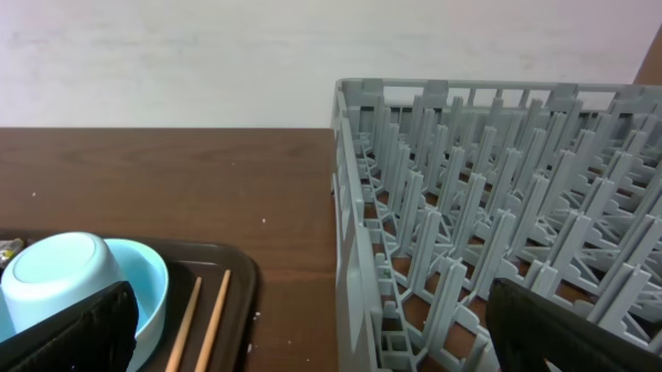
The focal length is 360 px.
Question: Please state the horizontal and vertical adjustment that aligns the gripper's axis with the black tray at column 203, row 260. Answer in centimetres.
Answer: You'd move 9.5cm to the left and 13.8cm down.

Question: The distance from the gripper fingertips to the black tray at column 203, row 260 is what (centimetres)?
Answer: Estimated at 26.4cm.

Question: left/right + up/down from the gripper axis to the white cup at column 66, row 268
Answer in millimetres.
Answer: It's 141mm to the left and 64mm down.

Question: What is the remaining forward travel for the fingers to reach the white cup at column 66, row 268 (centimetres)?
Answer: Estimated 9.8cm.

